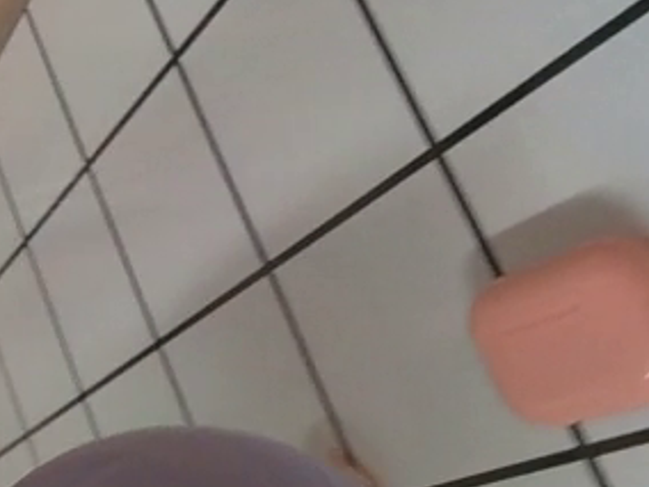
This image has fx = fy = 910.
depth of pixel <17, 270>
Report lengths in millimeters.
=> 545 millimeters
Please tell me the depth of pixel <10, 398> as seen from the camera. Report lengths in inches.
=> 23.2 inches
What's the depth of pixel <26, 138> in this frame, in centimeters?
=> 50.0 centimeters
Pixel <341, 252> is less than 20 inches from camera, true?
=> yes
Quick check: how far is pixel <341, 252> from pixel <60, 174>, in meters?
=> 0.211 meters
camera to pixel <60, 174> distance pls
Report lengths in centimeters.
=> 47.8 centimeters
